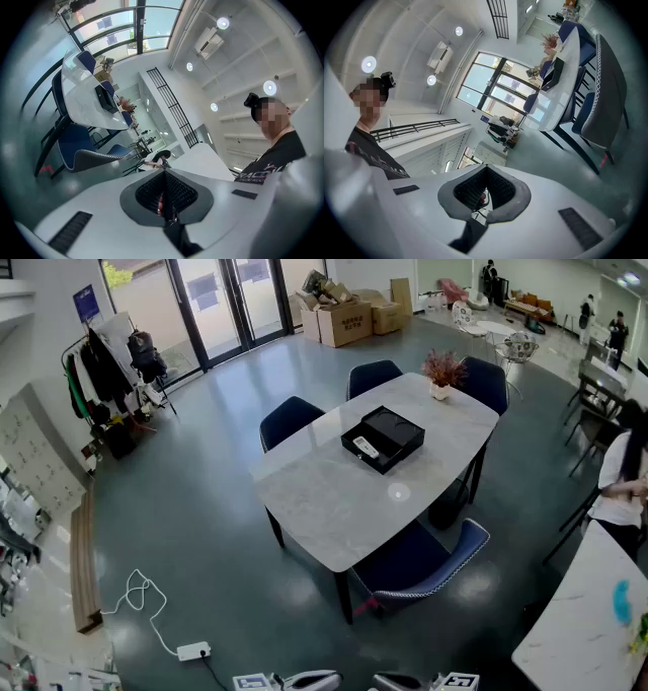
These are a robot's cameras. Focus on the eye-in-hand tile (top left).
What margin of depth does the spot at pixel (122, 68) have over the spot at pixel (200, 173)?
0.66m
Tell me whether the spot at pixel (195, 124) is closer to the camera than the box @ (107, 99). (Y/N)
N
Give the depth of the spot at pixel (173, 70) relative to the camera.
4.50m
